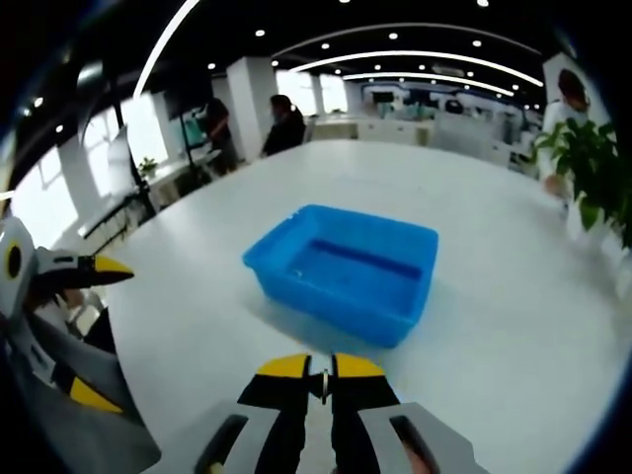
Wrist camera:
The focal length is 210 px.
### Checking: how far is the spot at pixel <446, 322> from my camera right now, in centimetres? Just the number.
17.1

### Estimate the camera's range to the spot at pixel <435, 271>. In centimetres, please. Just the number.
22.6

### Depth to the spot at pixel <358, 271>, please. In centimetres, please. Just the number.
23.9

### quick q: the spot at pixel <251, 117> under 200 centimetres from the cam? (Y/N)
N.

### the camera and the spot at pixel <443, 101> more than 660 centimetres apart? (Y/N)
N.

